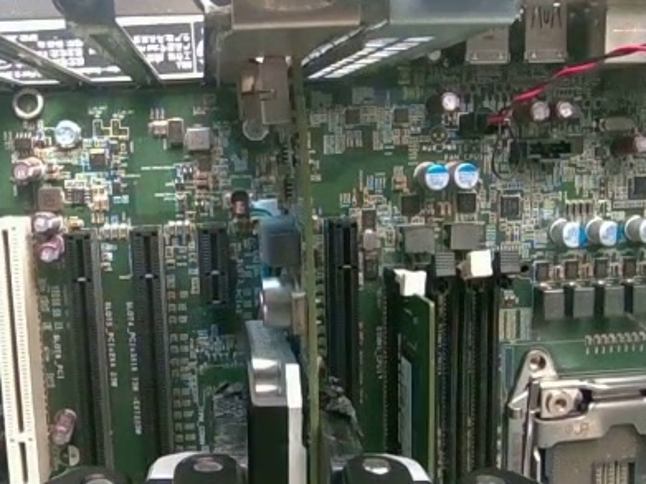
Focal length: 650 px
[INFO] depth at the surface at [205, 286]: 0.208 m
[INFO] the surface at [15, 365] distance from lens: 0.196 m
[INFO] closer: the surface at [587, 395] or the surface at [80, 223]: the surface at [80, 223]
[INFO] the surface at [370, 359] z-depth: 0.225 m
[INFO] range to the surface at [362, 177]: 0.216 m
